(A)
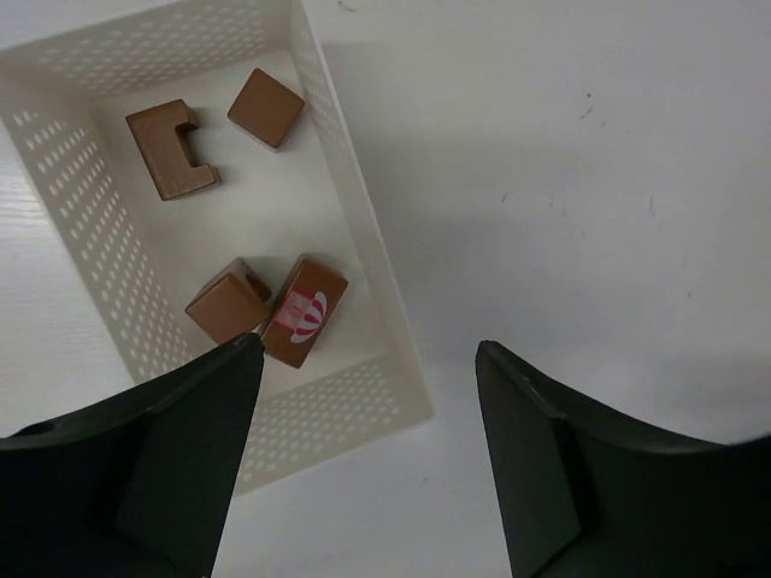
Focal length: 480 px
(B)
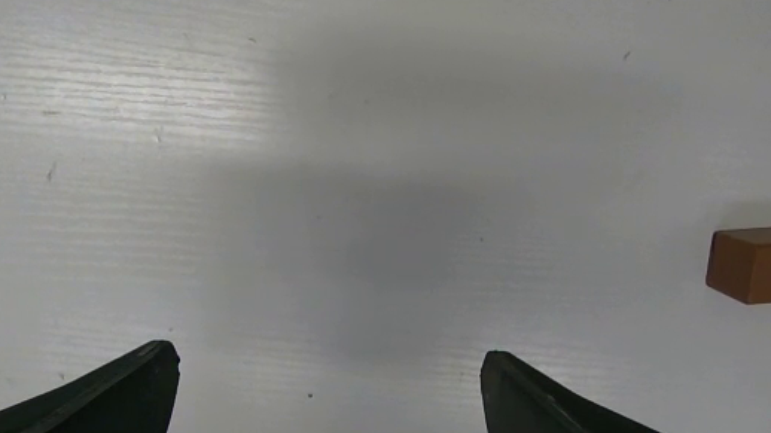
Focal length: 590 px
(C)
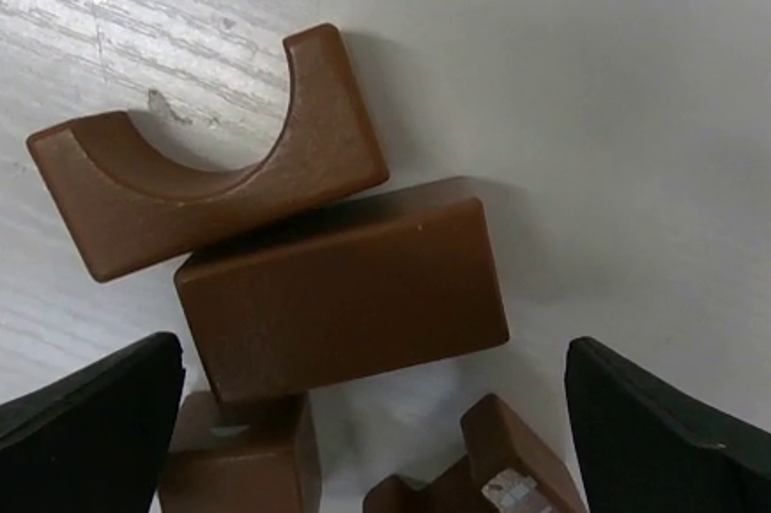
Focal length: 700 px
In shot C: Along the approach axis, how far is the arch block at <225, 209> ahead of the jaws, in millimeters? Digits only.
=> 7
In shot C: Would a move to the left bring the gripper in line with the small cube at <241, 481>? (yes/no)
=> yes
